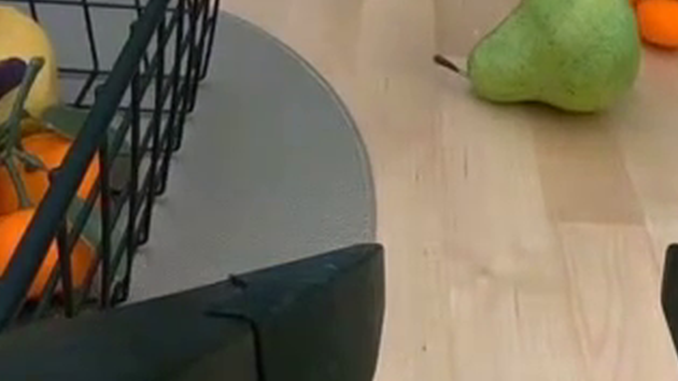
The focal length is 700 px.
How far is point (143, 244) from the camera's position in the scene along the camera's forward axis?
0.298 m

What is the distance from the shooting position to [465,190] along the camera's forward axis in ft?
1.091

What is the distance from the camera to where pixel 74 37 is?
0.424 m

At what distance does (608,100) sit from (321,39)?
0.176m

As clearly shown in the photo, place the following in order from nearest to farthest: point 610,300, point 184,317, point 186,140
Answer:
1. point 184,317
2. point 610,300
3. point 186,140

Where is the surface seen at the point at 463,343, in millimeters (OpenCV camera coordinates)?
(48, 58, 263)

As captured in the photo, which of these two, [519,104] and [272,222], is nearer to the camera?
[272,222]

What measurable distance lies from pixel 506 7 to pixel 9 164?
31.7cm

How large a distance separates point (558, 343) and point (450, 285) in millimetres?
50

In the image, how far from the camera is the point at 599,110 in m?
0.375

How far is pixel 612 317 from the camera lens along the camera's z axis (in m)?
0.275

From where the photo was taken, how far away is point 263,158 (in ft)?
1.128

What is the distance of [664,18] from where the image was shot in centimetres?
40.9

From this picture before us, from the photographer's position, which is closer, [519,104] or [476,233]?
[476,233]

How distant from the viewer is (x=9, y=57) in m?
0.296

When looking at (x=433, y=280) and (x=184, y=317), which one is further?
(x=433, y=280)

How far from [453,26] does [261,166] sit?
17.5 centimetres

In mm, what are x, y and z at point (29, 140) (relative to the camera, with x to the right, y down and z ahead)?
(-116, -19, 289)

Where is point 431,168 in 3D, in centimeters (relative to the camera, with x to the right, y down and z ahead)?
(4.7, -1.1, 34.5)

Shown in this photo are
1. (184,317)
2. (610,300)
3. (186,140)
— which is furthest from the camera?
(186,140)

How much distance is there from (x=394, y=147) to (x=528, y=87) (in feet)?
0.255

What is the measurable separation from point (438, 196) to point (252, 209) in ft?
0.278

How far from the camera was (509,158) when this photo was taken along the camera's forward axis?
350 millimetres
